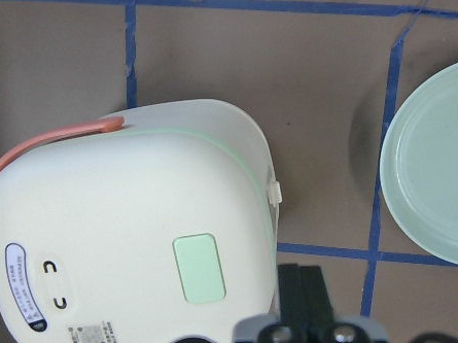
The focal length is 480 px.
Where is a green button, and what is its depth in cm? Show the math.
Position in the image: (196, 251)
Edge pixels: (179, 273), (220, 264)
Size in pixels = √((220 - 179)² + (273 - 264)²) = 42 px
Real size ≈ 2.5 cm
Distance = focal length · real size / size in pixels = 480 · 2.5 / 42 = 28.6 cm
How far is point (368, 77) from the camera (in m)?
0.434
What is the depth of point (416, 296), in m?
0.481
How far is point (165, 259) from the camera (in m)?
0.287
